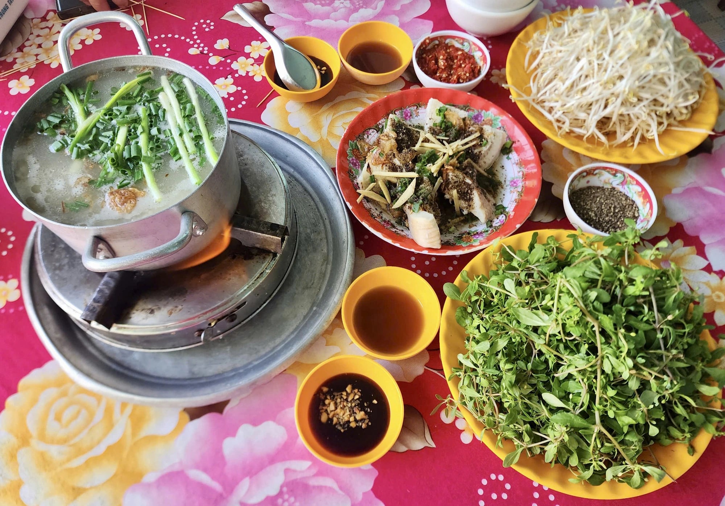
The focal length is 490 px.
sensor-to-yellow bowl of soy sauce near (367, 401) distance = 44.5cm
sensor-to-floral ceramic bowl near (414, 113) distance = 57.2cm
sensor-to-metal tray near (245, 340) distance = 48.1cm
